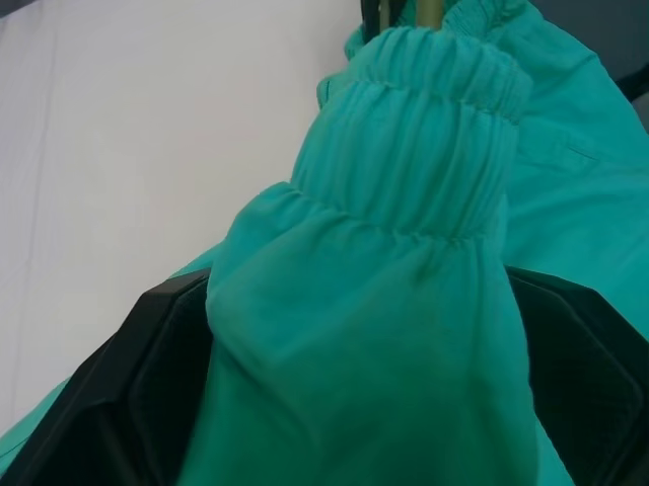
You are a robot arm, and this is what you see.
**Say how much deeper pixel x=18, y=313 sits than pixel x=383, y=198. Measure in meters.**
Measured from the camera, pixel x=18, y=313 sits behind pixel x=383, y=198 by 0.210 m.

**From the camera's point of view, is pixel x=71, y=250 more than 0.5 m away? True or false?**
false

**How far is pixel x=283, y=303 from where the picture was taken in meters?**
Pixel x=283, y=303 appears at a camera distance of 0.069 m.

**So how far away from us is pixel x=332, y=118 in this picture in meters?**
The camera sees pixel x=332, y=118 at a depth of 0.079 m.

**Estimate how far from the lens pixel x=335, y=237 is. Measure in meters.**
Pixel x=335, y=237 has a depth from the camera of 0.071 m.

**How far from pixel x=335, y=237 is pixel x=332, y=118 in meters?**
The Euclidean distance from pixel x=332, y=118 to pixel x=335, y=237 measures 0.025 m.

